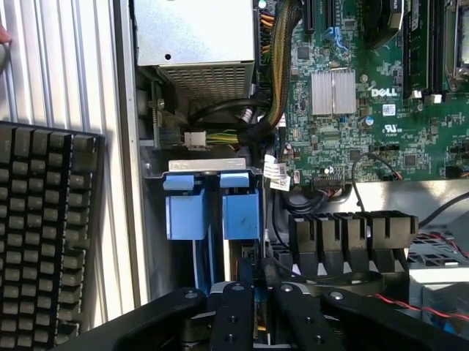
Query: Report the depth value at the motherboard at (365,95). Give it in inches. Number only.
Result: 11.7
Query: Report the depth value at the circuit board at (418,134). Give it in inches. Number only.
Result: 11.8
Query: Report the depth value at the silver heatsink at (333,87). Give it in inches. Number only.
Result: 11.4
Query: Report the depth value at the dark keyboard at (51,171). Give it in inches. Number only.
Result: 11.7
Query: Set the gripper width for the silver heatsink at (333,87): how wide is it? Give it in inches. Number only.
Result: 1.7
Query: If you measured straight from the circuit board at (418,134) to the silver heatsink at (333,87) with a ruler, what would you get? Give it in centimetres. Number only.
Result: 10.5
